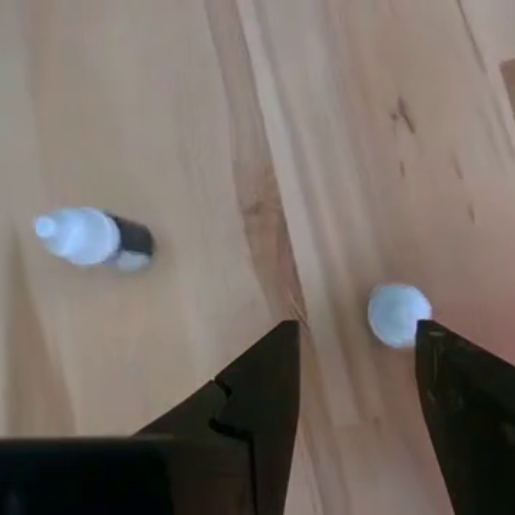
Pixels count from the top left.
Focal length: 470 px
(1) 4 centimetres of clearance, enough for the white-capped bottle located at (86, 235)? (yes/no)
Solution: Yes
